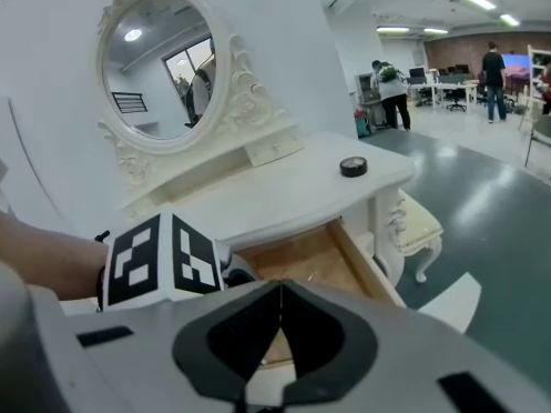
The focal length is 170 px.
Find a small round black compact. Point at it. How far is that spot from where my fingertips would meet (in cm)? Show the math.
Where the fingertips would meet: at (273, 274), depth ≈ 10.7 cm
Small round black compact: at (354, 168), depth ≈ 26.6 cm
Forward = object depth - fingertip depth = 26.6 - 10.7 = 15.9 cm
Right of the fingertips ≈ 12.6 cm
Down from the fingertips ≈ -10.0 cm
Distance = sqrt(forward^2 + right^2 + down^2) = sqrt(15.9^2 + 12.6^2 + (-10.0)^2) = 22.6 cm
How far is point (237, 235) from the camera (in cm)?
24.9
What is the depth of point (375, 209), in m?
0.305
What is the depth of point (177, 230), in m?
0.096
